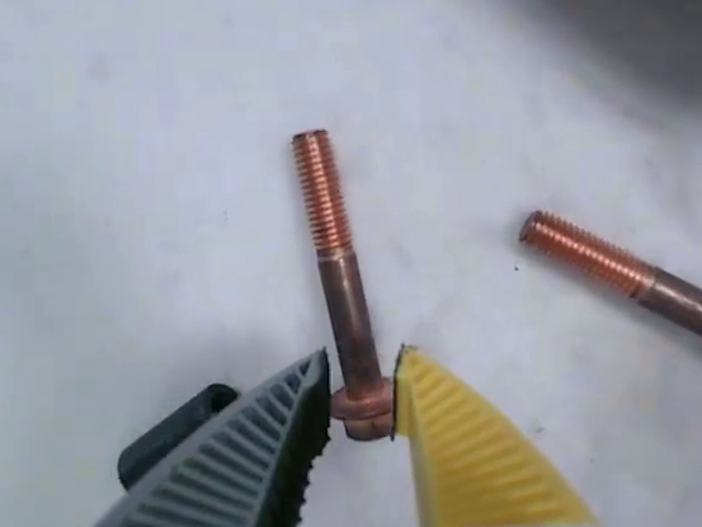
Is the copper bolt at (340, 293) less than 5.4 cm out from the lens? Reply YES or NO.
NO.
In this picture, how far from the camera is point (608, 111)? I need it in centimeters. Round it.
12 cm.
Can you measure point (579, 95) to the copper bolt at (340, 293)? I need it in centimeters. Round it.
6 cm.
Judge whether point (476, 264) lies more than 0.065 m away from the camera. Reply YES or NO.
YES.
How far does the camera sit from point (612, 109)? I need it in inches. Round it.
5 in.
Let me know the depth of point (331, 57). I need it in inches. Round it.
5 in.
